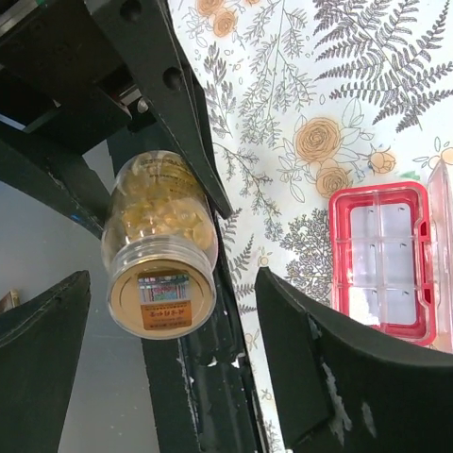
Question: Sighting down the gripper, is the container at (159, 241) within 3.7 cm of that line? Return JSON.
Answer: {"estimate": true}

